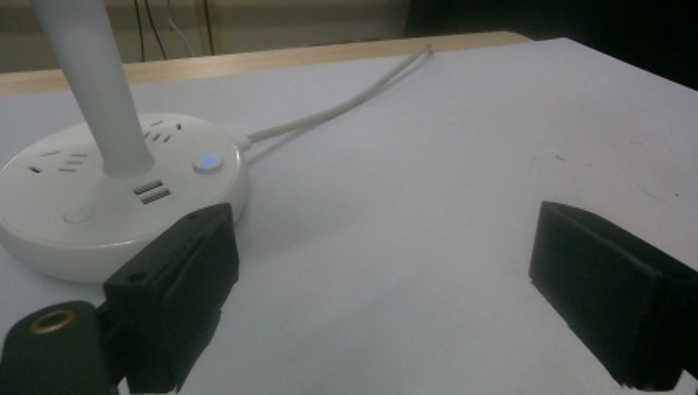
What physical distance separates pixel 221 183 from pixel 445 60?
0.35m

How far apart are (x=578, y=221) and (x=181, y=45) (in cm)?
148.3

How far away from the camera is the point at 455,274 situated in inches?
7.75

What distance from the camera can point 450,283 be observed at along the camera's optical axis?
19.1cm

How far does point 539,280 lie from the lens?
0.09 metres

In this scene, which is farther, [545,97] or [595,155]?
[545,97]

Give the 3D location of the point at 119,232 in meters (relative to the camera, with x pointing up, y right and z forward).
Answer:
(-0.015, -0.100, 0.155)

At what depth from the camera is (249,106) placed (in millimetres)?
301

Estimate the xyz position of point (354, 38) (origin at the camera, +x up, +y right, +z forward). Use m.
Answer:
(0.728, 0.024, 1.630)

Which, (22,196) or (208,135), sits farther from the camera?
(208,135)

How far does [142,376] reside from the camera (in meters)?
0.06

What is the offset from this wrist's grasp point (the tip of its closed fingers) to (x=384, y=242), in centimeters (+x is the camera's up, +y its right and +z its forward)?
(-1.9, 1.1, 9.4)

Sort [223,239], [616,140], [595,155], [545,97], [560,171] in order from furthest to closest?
[545,97]
[616,140]
[595,155]
[560,171]
[223,239]

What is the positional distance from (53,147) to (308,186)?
141 millimetres

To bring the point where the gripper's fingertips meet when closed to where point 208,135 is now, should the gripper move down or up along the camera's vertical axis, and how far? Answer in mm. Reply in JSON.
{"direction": "up", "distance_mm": 45}

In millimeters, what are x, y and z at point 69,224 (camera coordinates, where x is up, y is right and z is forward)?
(-12, -122, 154)

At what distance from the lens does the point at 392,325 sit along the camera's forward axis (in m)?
0.17

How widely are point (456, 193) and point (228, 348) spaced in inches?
6.79

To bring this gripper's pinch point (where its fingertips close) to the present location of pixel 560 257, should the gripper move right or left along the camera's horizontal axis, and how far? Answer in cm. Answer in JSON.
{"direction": "right", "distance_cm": 3.9}

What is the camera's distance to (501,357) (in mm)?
164

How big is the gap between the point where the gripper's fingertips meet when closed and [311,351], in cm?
7.8

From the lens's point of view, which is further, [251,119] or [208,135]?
[251,119]

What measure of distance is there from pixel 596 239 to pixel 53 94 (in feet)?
1.20

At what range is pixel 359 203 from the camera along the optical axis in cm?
23.0

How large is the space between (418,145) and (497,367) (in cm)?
17.4

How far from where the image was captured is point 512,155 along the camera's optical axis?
0.958ft

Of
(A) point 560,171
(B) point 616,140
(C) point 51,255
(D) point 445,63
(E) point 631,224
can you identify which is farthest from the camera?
(D) point 445,63
